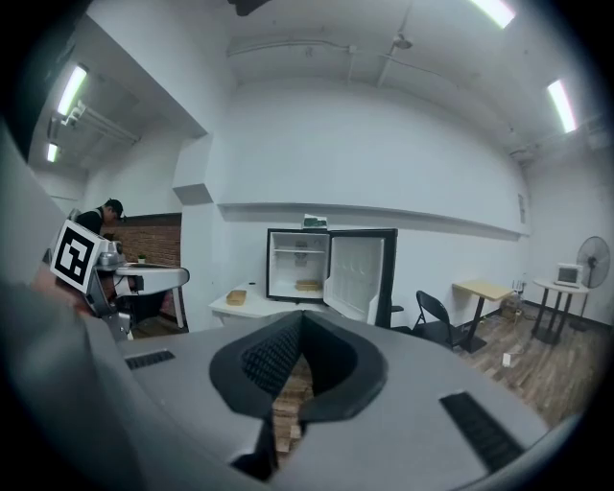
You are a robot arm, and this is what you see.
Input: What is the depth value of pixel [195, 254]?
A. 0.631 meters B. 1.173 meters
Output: B
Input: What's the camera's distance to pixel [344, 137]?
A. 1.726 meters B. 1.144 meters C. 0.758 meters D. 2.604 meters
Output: B
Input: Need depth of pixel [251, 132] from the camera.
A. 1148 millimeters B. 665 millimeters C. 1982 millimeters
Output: A
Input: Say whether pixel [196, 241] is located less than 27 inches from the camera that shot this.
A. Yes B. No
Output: B
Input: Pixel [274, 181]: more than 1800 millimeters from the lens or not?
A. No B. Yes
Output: A
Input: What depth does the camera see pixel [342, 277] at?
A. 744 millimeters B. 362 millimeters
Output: A
